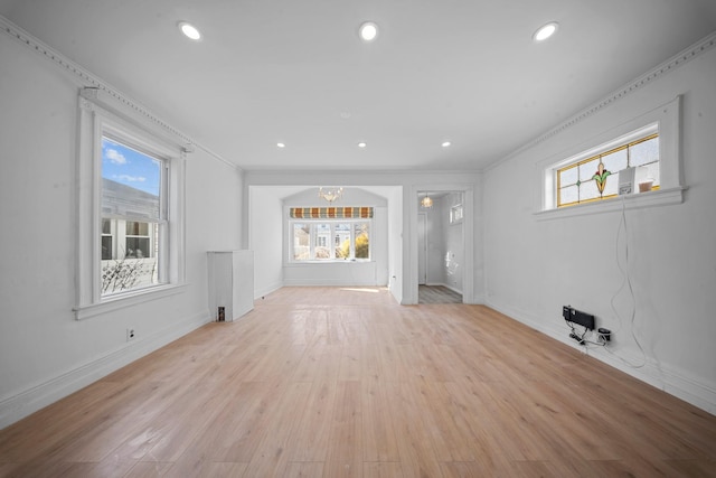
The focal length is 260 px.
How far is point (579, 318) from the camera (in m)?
2.85
